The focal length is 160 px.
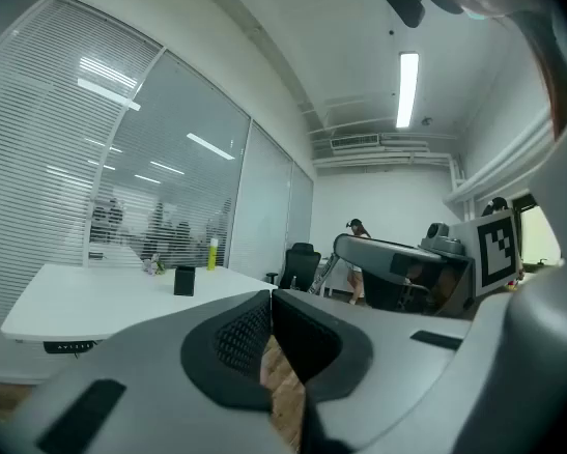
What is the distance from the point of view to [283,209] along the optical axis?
2206mm

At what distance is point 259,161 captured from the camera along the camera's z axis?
1649 millimetres

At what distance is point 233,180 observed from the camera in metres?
1.35

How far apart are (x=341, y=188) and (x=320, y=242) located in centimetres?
123.7

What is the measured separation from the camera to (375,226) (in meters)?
2.89

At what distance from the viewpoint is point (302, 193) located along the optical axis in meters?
2.78

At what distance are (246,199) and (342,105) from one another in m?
2.45

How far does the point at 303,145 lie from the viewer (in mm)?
2676

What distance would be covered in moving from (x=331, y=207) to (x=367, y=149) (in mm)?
1346

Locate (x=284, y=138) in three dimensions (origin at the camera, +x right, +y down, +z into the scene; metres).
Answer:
(0.035, -1.283, 2.070)

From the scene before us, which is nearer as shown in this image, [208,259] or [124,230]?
[124,230]

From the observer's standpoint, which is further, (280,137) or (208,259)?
(280,137)

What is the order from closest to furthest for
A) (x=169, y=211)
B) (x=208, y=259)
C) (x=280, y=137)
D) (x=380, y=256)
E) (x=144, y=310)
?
(x=380, y=256), (x=144, y=310), (x=169, y=211), (x=208, y=259), (x=280, y=137)

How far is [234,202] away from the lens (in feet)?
4.55

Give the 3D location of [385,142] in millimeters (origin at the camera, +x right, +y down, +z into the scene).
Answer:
(1931, -1530, 2456)

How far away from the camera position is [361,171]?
10.296 feet

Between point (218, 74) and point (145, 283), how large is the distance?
1714 millimetres

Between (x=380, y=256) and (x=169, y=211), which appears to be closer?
(x=380, y=256)

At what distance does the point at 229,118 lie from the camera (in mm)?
1200

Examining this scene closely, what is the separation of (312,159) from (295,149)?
844 millimetres

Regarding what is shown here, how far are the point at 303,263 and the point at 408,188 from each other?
2.67 metres

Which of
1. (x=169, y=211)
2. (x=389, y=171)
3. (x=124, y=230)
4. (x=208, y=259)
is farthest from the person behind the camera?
(x=389, y=171)

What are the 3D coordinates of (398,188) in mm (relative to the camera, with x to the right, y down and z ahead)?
(2364, -753, 2809)
